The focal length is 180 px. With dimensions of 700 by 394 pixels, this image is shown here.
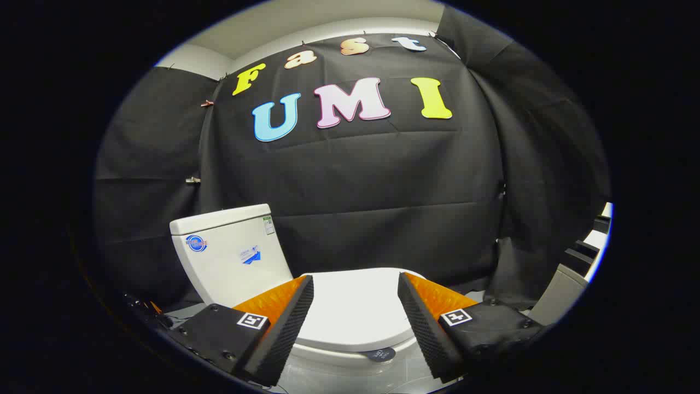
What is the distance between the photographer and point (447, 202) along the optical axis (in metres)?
0.715

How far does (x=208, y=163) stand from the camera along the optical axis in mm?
837

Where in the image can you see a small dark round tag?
[380, 354]

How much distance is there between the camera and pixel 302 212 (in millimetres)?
815

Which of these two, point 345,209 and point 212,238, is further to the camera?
point 345,209

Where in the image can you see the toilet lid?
[355, 309]

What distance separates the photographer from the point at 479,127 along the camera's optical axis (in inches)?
25.25

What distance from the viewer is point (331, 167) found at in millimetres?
771

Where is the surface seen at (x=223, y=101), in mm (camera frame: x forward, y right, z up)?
(812, -960, 860)

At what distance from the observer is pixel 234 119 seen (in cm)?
81.5

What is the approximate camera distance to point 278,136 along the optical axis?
786 millimetres

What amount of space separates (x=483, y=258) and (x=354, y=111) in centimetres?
104.5

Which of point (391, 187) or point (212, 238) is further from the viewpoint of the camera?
point (391, 187)

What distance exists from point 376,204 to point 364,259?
0.967 feet

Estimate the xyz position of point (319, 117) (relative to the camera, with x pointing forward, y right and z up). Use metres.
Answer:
(0.750, -0.167, 0.474)

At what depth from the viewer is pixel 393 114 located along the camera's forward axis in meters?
0.702

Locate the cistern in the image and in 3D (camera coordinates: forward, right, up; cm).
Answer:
[229, 254], at (36.6, -32.7, -15.1)

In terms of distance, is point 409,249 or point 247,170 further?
point 247,170

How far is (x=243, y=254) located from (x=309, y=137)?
0.638 metres

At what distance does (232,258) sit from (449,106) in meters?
1.087
